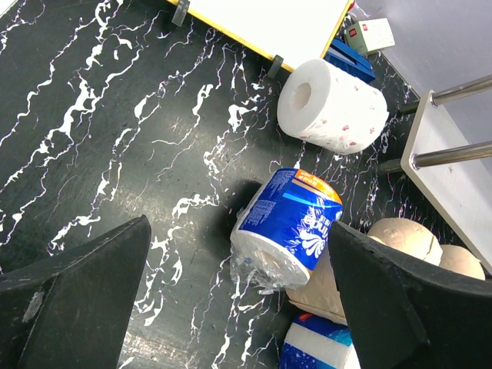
Suppose the camera sits at the origin with axes x right, y down, z forward. Where, in cm, is the white roll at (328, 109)? -> 11.1, -9.7, 37.7
